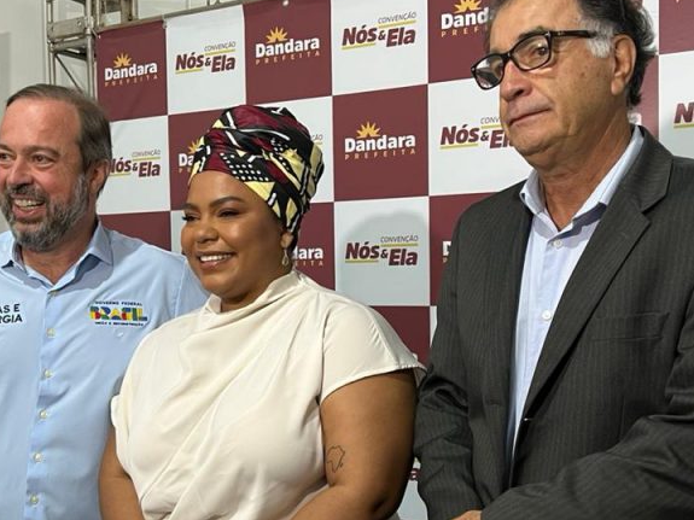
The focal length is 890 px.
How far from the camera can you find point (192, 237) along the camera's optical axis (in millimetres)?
1350

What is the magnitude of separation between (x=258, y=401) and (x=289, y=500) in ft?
0.49

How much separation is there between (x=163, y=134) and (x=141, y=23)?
0.39 metres

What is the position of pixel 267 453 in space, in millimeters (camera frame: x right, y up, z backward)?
(-112, -271, -1229)

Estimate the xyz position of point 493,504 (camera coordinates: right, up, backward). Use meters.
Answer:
(0.18, -0.30, -1.08)

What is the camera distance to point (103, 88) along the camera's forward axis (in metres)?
3.16

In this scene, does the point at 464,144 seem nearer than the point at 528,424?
No

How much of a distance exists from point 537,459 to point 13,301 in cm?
97

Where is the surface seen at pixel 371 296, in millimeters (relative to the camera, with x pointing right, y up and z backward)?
(72, -110, -2653)

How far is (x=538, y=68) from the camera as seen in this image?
3.93 feet

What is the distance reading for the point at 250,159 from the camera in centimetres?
135

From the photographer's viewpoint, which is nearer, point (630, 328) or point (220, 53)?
point (630, 328)

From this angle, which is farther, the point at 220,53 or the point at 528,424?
the point at 220,53

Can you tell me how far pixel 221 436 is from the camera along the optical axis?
1.24 metres

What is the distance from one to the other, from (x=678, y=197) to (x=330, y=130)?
168 cm

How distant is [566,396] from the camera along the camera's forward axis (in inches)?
44.2

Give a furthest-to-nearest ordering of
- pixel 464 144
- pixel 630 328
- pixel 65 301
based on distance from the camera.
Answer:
pixel 464 144, pixel 65 301, pixel 630 328

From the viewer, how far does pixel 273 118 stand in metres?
1.40

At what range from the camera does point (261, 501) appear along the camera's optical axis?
48.7 inches

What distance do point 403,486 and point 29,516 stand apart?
0.68m

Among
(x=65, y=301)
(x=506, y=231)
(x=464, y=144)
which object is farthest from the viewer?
(x=464, y=144)

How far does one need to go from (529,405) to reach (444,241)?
1411 mm

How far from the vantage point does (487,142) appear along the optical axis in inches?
98.0
